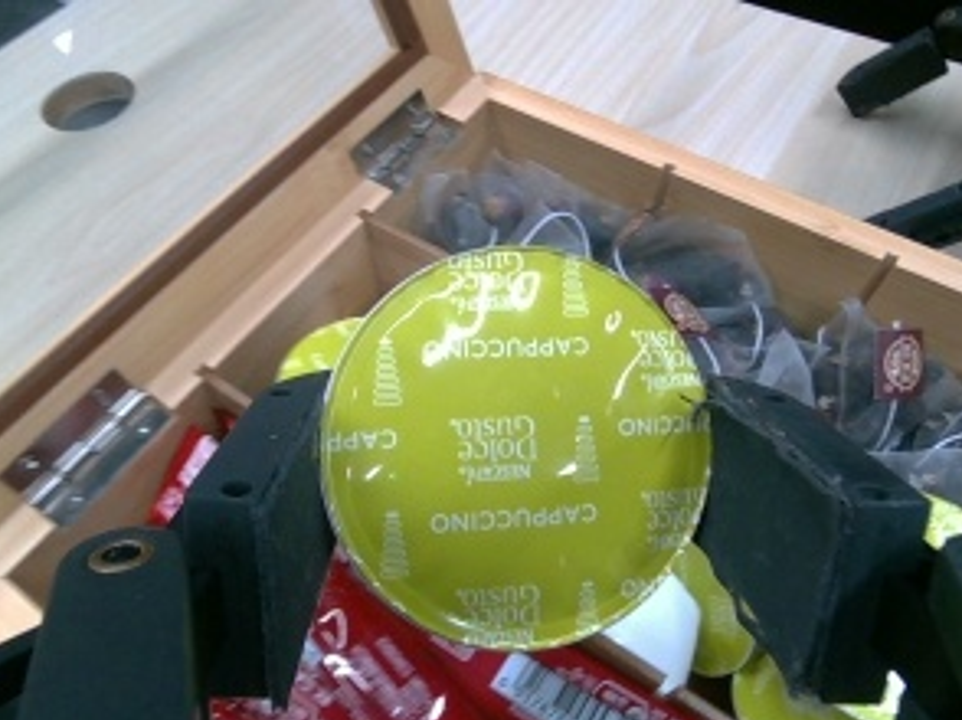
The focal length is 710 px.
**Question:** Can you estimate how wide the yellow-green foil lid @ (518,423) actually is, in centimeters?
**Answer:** 4.7cm

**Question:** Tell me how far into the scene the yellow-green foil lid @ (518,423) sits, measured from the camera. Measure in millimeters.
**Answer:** 82mm

